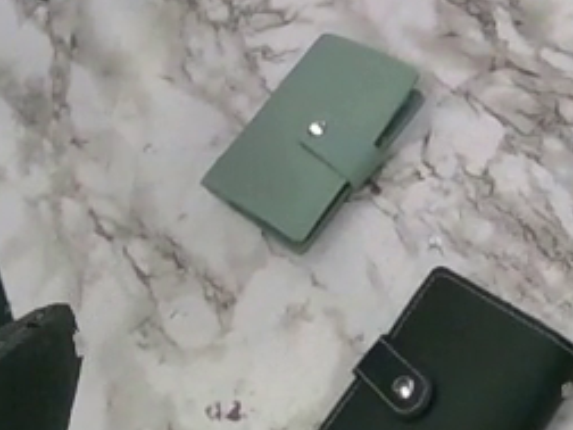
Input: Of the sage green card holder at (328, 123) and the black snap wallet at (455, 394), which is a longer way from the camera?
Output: sage green card holder
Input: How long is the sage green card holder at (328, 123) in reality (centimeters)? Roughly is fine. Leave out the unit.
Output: 11
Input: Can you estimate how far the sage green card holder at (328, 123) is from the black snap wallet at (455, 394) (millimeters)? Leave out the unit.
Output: 159
